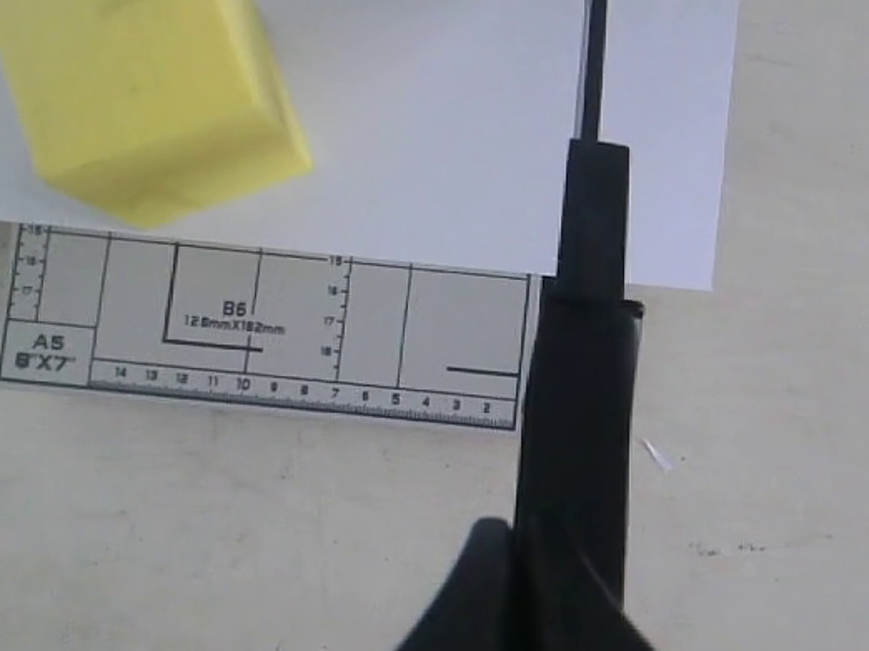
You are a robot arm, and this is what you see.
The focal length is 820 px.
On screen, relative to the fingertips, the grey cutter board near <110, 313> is higher.
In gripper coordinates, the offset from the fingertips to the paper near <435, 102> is 3cm to the left, 6cm up and 19cm forward.
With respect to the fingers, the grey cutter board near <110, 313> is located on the left.
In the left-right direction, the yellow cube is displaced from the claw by 9cm to the left.
